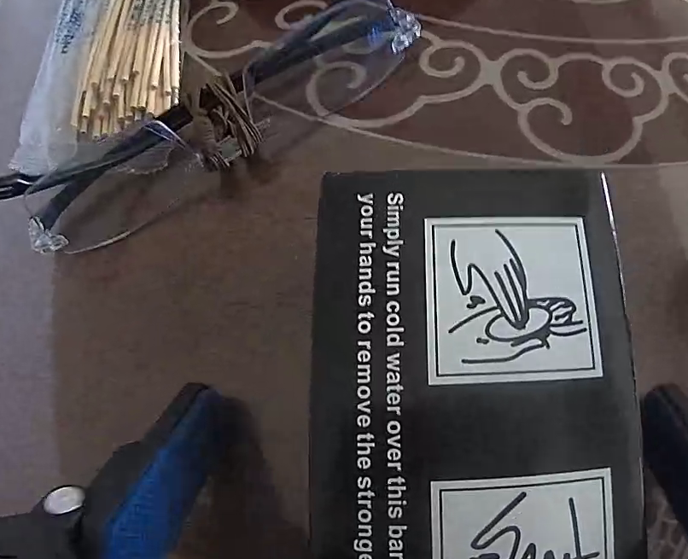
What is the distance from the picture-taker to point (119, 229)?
0.14 m

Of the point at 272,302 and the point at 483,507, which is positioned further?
the point at 272,302

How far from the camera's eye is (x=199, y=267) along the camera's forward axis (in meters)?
0.13

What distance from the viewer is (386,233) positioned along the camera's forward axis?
0.317 ft

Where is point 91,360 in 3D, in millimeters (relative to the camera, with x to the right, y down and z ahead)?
(-67, 22, 127)

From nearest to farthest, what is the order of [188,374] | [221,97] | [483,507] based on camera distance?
[483,507]
[188,374]
[221,97]

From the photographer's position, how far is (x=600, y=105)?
12.9cm

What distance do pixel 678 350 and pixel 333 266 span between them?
0.268ft

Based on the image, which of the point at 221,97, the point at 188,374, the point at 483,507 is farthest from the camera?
the point at 221,97

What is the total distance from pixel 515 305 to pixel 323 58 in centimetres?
10.1

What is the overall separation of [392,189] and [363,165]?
0.04m

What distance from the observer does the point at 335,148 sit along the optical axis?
136mm

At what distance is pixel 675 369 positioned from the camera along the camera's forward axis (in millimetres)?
102

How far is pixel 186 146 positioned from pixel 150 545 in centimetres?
10.7

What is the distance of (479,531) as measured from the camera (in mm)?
76

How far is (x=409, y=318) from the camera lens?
9.0 centimetres

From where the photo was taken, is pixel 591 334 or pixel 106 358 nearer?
pixel 591 334

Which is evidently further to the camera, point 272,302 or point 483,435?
point 272,302

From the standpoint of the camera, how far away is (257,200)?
13.4cm

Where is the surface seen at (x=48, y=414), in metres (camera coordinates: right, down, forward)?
(-0.082, 0.037, 0.124)

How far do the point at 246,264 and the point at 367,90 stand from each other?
0.195ft

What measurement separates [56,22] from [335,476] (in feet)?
0.69

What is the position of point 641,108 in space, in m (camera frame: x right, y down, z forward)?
(0.084, -0.049, 0.127)
